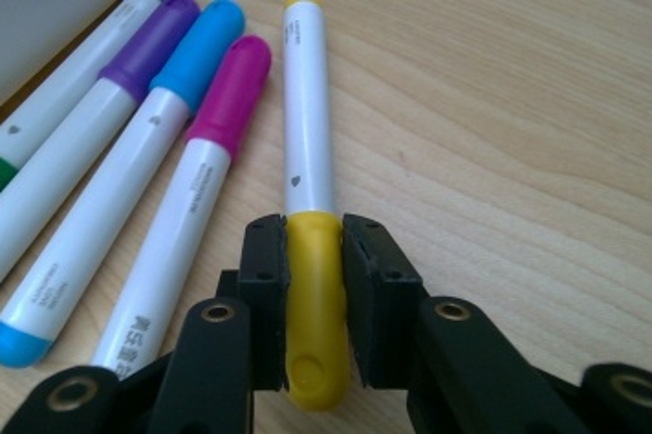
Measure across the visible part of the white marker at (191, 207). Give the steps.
True span ≈ 1.3 cm
Edge pixels: (166, 197), (208, 215)
Apparent span = sqrt((208 - 166)^2 + (215 - 197)^2) = 46 px
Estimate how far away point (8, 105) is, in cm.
14.1
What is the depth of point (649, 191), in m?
0.121
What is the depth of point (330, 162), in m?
0.105
